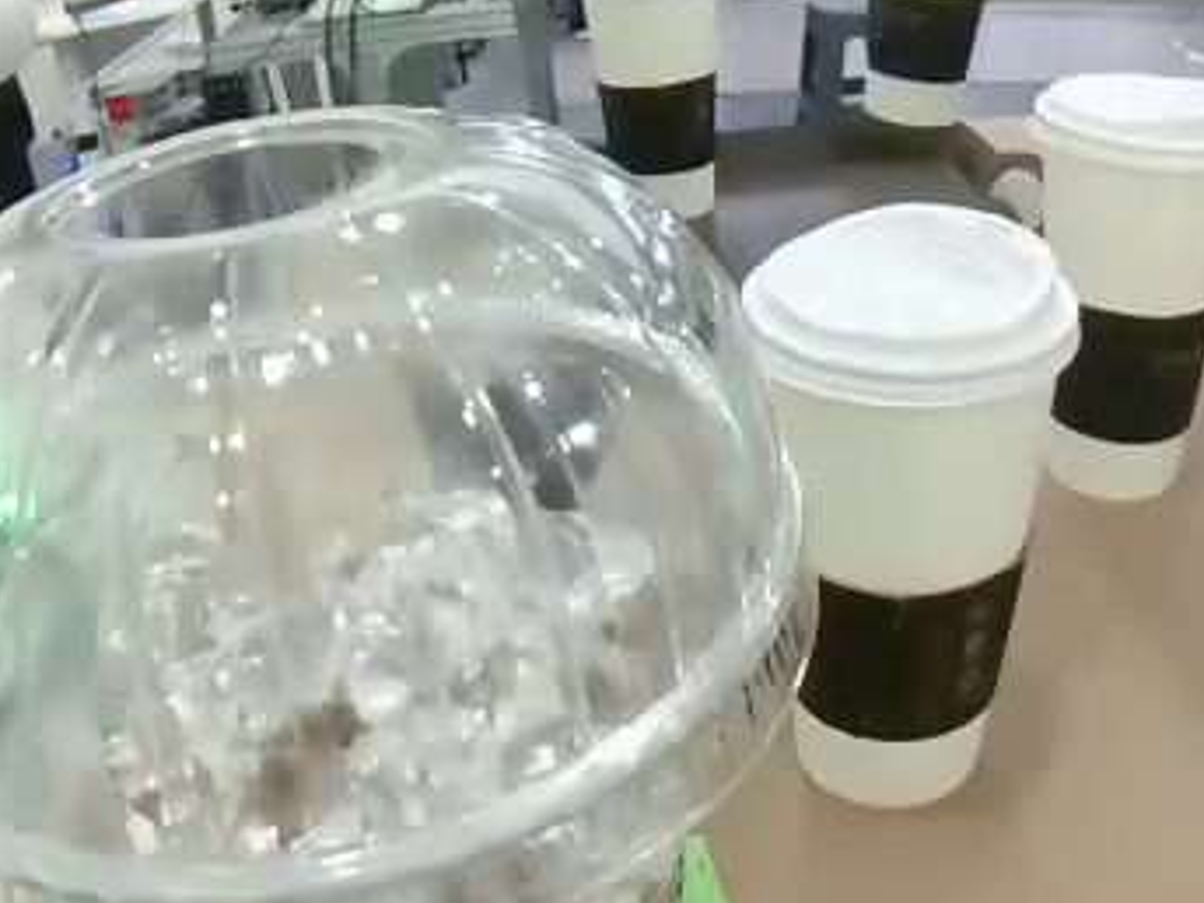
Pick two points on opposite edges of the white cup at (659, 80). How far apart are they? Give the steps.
Physical size ≈ 7.3 cm
Opposite edges: (596, 80), (715, 80)
Apparent size = 715 - 596 = 119 px
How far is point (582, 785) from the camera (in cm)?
9.8
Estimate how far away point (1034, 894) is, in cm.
34.6
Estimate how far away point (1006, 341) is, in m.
0.285
